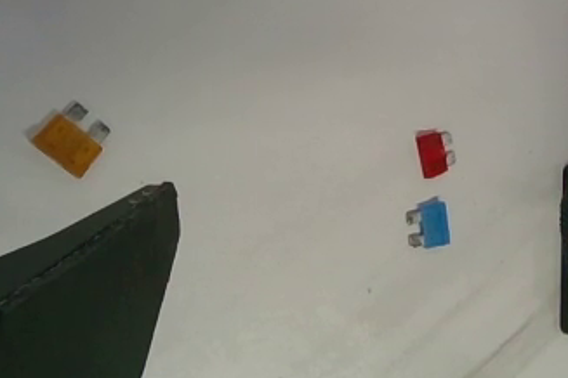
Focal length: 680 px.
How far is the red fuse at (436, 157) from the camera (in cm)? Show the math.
True size ≈ 1.9 cm
Edge pixels: (431, 130), (440, 173)
Size in pixels = √((440 − 431)² + (173 − 130)²) = 44 px
Depth = focal length × true size ÷ size in pixels = 680 × 1.9 ÷ 44 = 29.4 cm
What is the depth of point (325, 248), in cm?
26.9
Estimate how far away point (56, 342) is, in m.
0.10
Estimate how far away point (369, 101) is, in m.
0.28
